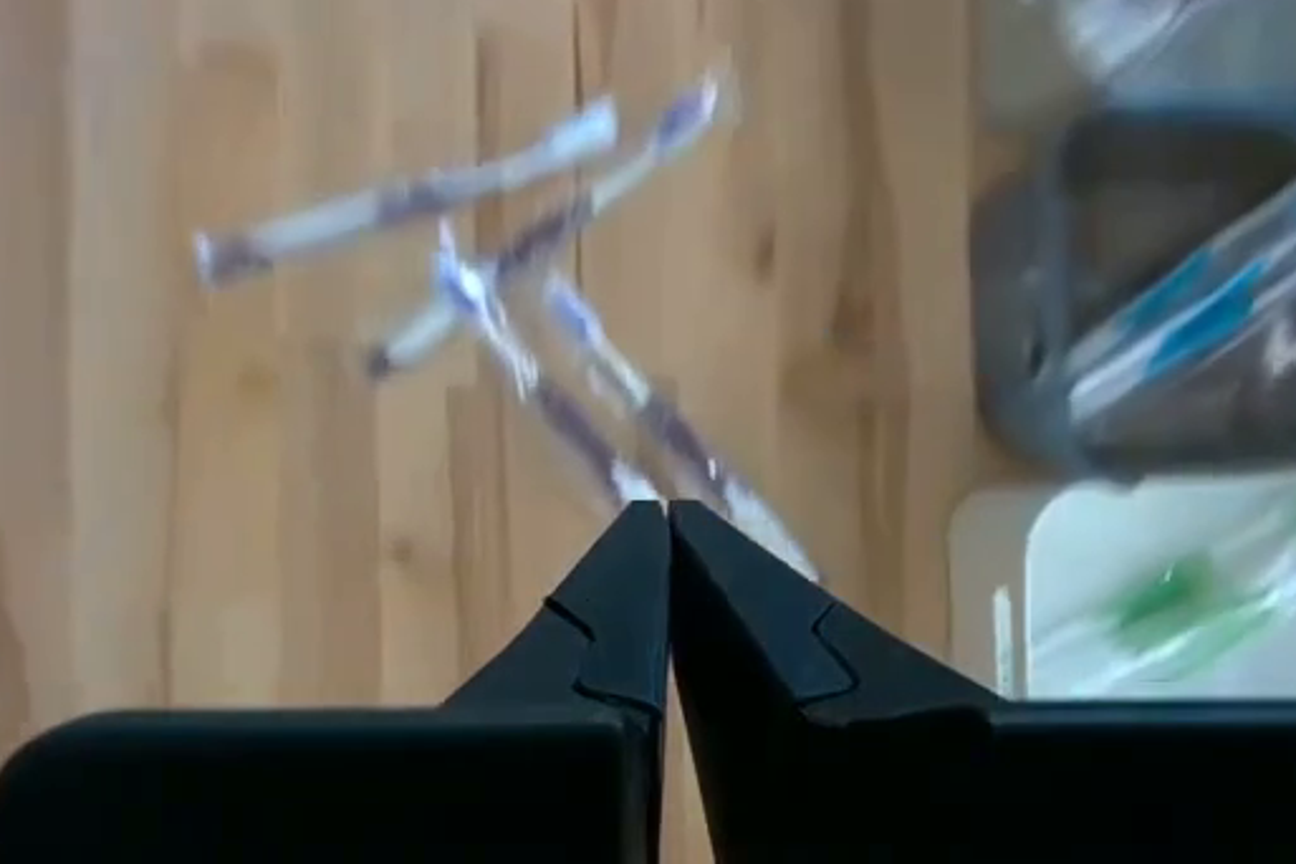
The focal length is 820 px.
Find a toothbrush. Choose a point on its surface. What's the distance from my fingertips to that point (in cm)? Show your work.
Where the fingertips would meet: pixel (680, 541), depth ≈ 10.9 cm
Toothbrush: pixel (243, 253), depth ≈ 35.8 cm
Forward = object depth − fingertip depth = 35.8 − 10.9 = 24.9 cm
Right of the fingertips ≈ -16.7 cm
Down from the fingertips ≈ -8.3 cm
Total distance = √(forward² + right² + down²) = √(24.9² + (-16.7)² + (-8.3)²) = 31.1 cm
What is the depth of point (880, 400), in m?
0.364
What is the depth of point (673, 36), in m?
0.363
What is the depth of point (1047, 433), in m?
0.334
